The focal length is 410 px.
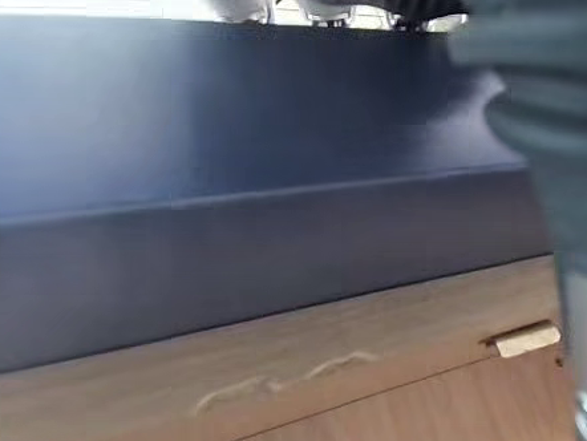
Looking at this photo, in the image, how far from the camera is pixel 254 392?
8.2 cm

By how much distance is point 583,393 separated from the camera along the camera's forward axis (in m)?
0.07

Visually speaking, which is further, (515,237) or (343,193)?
(515,237)

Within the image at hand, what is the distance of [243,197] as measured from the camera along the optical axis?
6.8 cm

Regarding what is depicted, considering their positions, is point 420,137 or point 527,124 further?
point 420,137

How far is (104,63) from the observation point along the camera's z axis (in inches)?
3.34

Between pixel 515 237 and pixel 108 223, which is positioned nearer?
pixel 108 223

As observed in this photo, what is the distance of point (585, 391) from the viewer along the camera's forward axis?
6.6 centimetres

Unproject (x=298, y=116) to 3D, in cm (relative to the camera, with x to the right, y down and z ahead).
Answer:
(0.1, -2.0, 8.1)

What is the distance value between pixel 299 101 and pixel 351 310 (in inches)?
1.84

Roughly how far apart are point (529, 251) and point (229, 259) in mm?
74

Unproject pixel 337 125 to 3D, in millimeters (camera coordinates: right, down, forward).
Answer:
(9, -18, 80)

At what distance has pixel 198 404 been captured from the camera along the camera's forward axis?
0.08m

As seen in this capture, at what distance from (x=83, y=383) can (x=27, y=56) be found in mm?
61

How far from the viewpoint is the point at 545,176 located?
0.06 metres

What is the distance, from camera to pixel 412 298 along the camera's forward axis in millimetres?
97

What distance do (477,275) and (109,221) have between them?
0.08 metres

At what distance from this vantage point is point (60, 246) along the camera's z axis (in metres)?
0.07

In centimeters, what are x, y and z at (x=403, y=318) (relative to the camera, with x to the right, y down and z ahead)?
(2.6, 2.3, 9.5)

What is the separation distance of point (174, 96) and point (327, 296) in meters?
0.05
